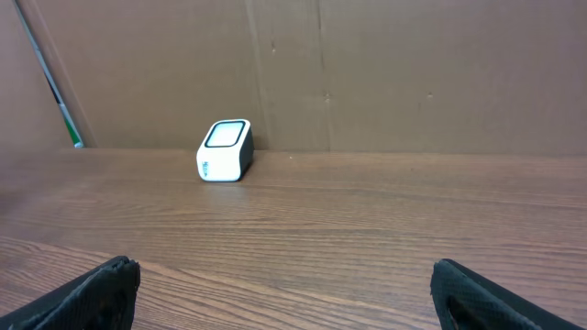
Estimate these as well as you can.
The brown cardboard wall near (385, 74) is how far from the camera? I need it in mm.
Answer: 551 millimetres
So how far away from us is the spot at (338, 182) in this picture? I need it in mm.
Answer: 523 millimetres
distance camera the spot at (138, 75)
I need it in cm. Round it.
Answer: 77 centimetres
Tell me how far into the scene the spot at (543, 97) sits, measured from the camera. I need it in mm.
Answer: 482 millimetres
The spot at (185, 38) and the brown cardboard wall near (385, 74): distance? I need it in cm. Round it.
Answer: 45 centimetres
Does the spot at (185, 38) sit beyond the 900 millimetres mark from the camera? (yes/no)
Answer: no
